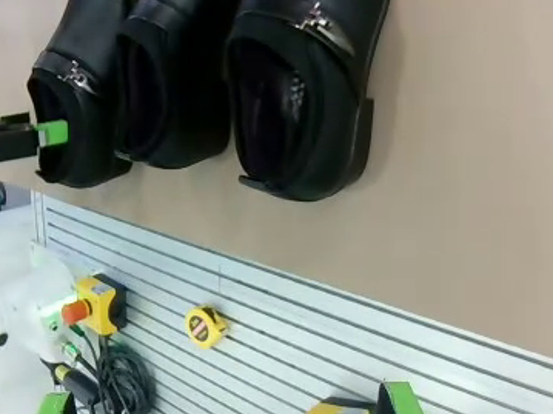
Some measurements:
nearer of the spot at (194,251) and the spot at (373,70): the spot at (373,70)
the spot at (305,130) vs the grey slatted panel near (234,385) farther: the grey slatted panel near (234,385)
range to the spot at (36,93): 54.5 centimetres
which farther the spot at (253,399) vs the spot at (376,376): the spot at (253,399)
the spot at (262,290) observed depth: 71.5 centimetres
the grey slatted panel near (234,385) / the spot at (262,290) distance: 17.5 centimetres
